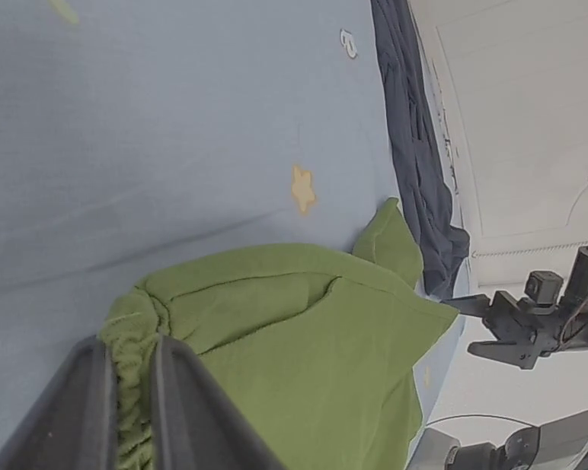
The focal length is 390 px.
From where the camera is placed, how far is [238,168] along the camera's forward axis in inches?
9.58

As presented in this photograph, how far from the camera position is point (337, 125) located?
1.256 ft

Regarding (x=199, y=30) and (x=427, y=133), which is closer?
(x=199, y=30)

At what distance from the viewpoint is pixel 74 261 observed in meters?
0.145

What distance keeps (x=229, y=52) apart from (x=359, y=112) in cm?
23.0

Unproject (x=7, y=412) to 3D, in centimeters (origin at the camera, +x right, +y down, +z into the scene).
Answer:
(-9.7, 7.4, 11.9)

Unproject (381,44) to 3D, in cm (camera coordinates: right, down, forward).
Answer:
(13.9, -26.0, 54.6)

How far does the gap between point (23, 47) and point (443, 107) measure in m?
0.961

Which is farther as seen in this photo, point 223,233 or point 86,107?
point 223,233

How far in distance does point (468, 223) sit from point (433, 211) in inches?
15.38

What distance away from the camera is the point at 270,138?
0.277 meters

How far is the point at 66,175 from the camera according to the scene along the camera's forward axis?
14.1cm

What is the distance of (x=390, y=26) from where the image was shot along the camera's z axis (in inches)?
23.28

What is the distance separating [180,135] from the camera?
20.1cm

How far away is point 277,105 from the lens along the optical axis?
290 mm

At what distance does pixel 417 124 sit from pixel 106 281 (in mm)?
596

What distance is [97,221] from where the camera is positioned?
0.507 feet

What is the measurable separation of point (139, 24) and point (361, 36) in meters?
0.388

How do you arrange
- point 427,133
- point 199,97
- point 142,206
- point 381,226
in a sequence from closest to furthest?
1. point 142,206
2. point 199,97
3. point 381,226
4. point 427,133

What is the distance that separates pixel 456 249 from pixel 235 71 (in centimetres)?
60.3

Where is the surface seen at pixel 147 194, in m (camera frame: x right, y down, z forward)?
(-0.068, -0.018, 0.180)

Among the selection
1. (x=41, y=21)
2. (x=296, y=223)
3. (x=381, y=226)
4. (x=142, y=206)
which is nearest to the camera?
(x=41, y=21)

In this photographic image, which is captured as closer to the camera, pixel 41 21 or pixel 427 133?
pixel 41 21
